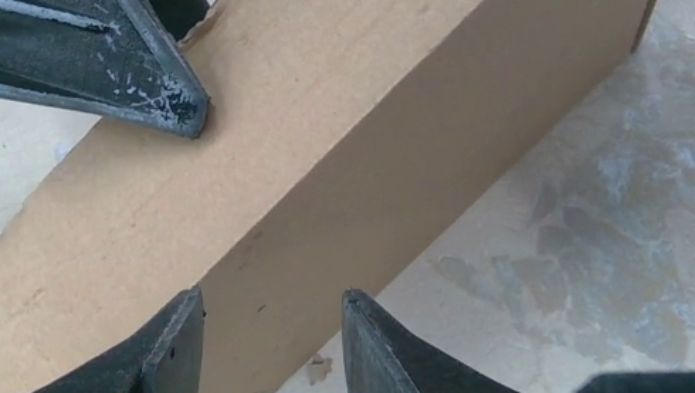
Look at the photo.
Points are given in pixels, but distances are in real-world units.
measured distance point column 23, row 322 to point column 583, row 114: 27.2 centimeters
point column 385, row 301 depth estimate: 33.3 centimeters
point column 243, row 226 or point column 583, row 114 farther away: point column 583, row 114
